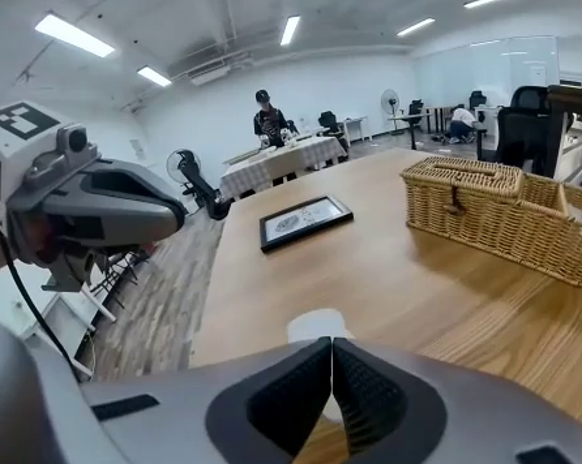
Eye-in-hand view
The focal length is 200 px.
> Is pixel (273,239) located more distant from the camera compared to pixel (205,228)? Write 1 for yes and 0 for no.
0
> Is pixel (449,81) or pixel (205,333) the nearer one?
pixel (205,333)
> Based on this photo, what's the distance between pixel (273,239) and pixel (449,81)? (in feet)
~23.0 ft
> Is pixel (184,232) or pixel (193,209) the nearer one?
pixel (184,232)
> What's the camera's distance to pixel (223,101)? (in feet)
~15.7 ft
> How long would a straight line from pixel (205,333) to pixel (205,228) be? (in feet)
~11.4 ft
